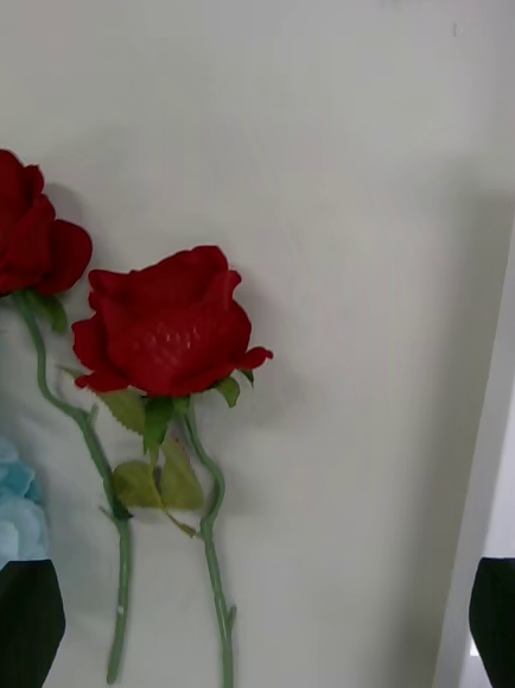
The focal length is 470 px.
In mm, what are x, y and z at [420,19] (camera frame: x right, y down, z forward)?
(76, -151, 215)

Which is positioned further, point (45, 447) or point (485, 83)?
point (45, 447)

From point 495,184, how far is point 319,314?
0.330 ft

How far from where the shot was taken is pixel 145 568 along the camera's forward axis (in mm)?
269

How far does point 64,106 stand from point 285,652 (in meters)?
0.326

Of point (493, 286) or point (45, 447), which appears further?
point (45, 447)

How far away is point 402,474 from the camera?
235mm

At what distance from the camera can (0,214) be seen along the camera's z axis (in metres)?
0.211

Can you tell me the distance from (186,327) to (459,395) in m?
0.135

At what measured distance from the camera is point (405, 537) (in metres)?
0.237

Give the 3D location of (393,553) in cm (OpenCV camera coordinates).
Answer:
(7.0, 10.7, 23.9)

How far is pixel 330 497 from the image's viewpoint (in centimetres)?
24.3

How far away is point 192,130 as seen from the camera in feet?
0.792

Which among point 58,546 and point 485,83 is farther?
point 58,546

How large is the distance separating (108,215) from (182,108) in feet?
0.225

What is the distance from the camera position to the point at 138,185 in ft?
0.820

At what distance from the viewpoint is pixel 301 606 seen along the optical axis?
0.826 ft

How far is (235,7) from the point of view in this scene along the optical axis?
23.1cm

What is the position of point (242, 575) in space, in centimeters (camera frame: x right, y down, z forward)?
(-0.8, 12.8, 25.7)

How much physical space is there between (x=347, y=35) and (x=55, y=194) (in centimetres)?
17.4

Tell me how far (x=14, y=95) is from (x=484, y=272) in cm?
27.0
